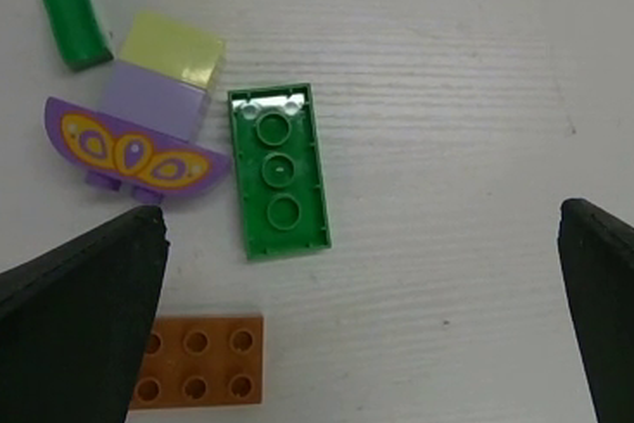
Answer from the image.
The left-right offset of the orange-brown brick at (202, 361) with respect to the end effector is 6.0 cm to the left.
The lateral offset of the green brick at (275, 149) from the gripper fingertips is 3.7 cm to the left.
The fingertips would draw level with the green brick at (275, 149) after a forward move of 8.3 cm.
